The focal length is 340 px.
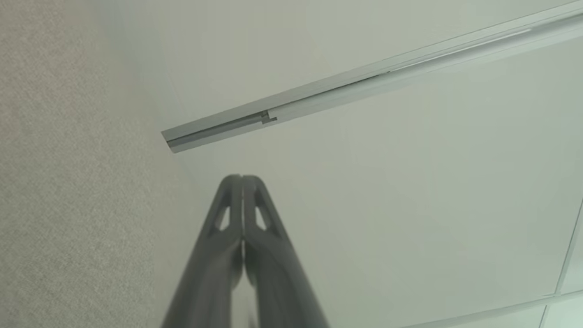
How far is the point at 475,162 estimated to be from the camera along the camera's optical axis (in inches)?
36.26

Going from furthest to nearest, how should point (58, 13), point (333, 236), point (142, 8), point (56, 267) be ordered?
point (333, 236) > point (142, 8) > point (58, 13) > point (56, 267)

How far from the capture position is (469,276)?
1184 millimetres

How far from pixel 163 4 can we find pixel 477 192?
0.900 meters

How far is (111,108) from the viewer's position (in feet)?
1.024

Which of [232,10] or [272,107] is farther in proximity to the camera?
[272,107]

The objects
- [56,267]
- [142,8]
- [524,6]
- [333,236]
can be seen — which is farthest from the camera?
[333,236]

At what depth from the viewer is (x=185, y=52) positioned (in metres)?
0.656

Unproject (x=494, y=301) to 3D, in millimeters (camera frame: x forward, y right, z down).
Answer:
(1282, 714, 488)

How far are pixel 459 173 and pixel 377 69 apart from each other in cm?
38.2

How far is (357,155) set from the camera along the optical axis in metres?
0.863

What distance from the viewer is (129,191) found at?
296 millimetres

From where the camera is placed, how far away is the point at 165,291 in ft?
1.007

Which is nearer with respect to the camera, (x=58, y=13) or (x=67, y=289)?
(x=67, y=289)

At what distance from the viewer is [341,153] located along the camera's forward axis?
85.5cm

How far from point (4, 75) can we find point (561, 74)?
3.286ft

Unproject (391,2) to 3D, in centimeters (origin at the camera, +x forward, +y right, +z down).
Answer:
(66.9, 18.9, -30.7)

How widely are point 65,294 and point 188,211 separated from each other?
0.240m

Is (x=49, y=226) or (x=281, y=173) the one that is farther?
(x=281, y=173)

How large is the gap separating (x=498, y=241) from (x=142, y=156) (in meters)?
1.111

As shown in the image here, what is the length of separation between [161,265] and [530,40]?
32.32 inches

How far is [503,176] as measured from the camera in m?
0.960

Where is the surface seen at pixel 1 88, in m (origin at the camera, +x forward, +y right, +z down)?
(0.182, -0.172, -0.046)
